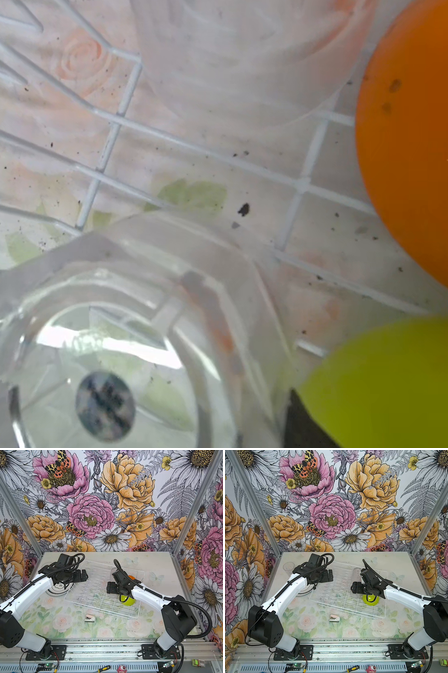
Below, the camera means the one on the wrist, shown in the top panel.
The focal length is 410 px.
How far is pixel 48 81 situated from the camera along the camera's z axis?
0.199 m

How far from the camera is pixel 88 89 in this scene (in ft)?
0.653

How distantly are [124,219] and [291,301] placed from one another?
0.263 feet

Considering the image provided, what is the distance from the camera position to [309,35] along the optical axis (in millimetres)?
119

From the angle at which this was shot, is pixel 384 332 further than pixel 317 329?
No

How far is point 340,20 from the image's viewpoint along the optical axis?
0.396 ft

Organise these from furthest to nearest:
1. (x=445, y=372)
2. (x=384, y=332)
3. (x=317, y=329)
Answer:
(x=317, y=329), (x=384, y=332), (x=445, y=372)

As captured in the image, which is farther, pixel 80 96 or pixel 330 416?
pixel 80 96

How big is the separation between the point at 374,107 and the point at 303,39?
41 mm

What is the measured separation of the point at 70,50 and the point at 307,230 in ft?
0.472

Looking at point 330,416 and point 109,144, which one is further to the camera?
point 109,144

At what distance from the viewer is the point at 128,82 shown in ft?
0.646

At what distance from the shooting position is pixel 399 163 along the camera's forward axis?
14.4 cm

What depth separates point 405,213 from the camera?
0.484ft

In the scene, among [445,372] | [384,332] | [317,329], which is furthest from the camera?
[317,329]

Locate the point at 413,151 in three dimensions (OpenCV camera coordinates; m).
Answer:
(0.052, -0.020, 0.139)

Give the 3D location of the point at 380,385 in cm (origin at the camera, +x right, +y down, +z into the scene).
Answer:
(4.2, 4.3, 13.9)

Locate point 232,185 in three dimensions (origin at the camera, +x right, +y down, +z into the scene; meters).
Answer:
(0.002, -0.016, 0.192)

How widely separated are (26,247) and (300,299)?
136 millimetres

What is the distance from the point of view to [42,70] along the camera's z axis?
19.8cm

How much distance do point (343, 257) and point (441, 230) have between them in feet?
0.168

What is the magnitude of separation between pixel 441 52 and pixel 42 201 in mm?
171

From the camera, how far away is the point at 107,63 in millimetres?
198
